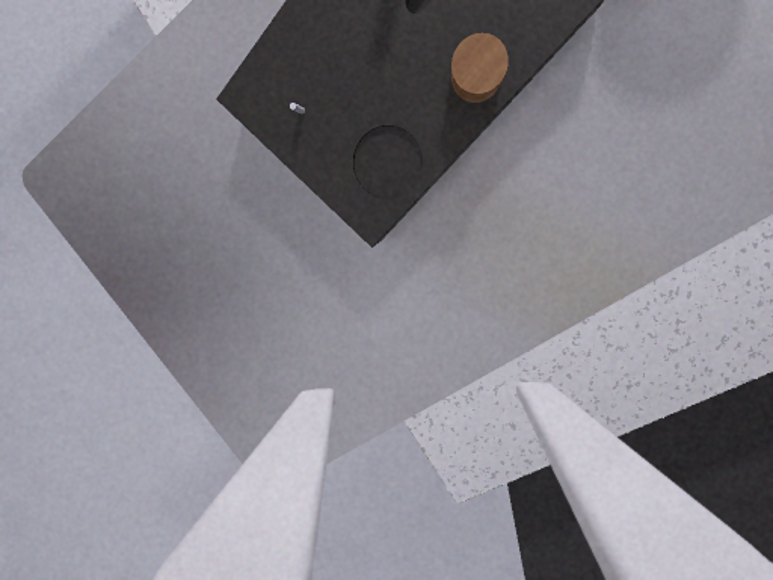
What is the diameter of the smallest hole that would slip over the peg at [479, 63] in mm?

31

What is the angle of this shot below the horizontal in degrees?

74

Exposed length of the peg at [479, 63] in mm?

28

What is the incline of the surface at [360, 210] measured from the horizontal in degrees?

0

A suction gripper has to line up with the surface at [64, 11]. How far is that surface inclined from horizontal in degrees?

0

